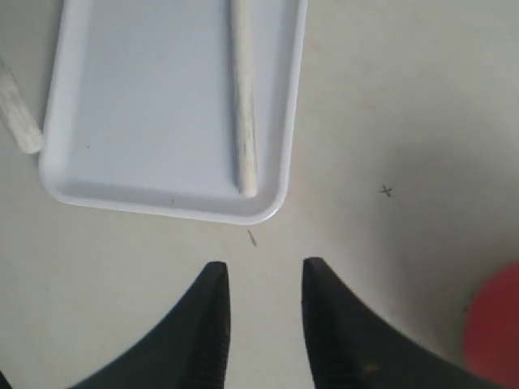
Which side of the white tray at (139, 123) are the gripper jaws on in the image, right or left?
right
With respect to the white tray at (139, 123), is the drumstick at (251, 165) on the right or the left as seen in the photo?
right
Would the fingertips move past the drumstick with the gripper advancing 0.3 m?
yes
